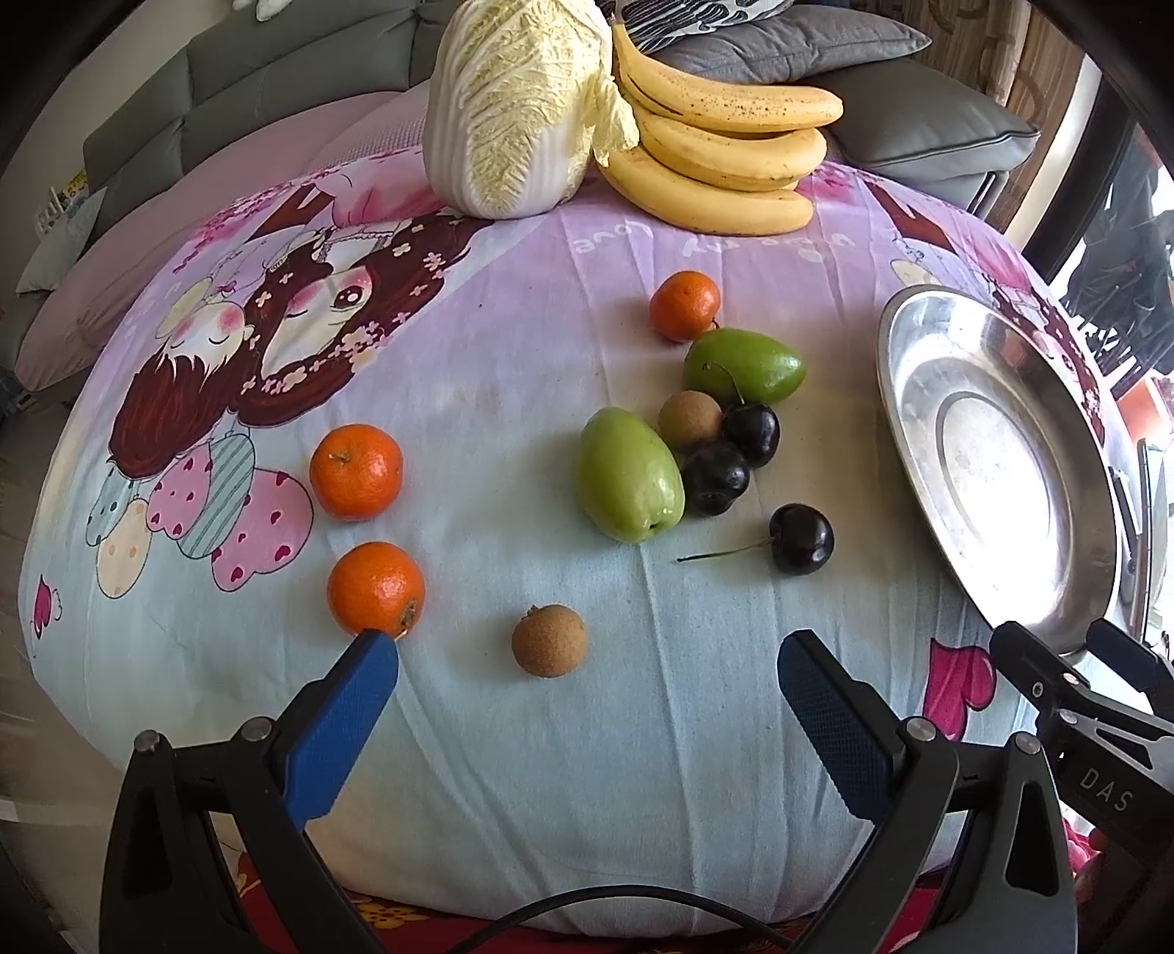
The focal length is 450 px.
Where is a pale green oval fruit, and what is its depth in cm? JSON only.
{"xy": [629, 488], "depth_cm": 14.7}
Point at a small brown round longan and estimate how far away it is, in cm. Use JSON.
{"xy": [548, 641], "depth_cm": 13.7}
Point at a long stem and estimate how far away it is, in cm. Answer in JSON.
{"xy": [768, 538], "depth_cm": 16.6}
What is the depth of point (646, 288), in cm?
22.1
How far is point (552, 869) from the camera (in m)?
0.12
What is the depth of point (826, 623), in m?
0.15
